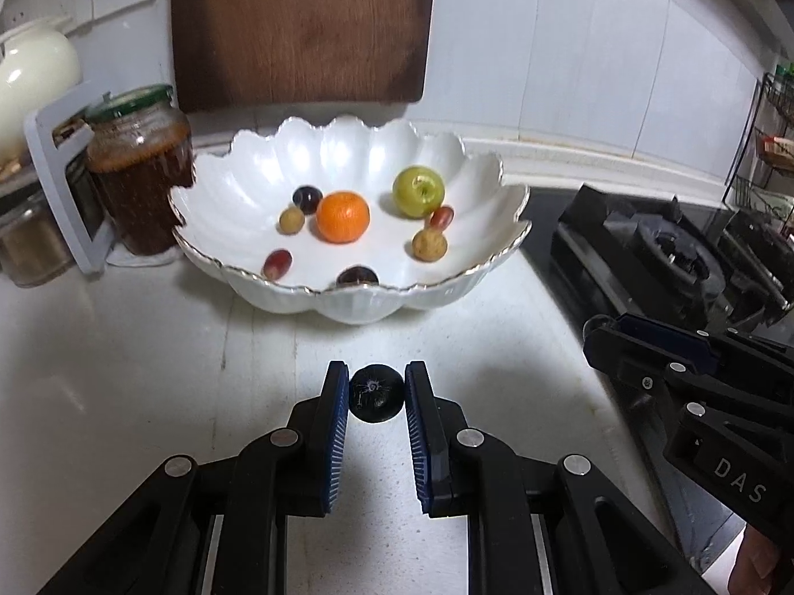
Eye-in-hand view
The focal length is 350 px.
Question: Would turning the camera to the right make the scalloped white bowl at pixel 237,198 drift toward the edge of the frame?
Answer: yes

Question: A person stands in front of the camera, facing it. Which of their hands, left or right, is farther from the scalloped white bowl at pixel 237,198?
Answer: left

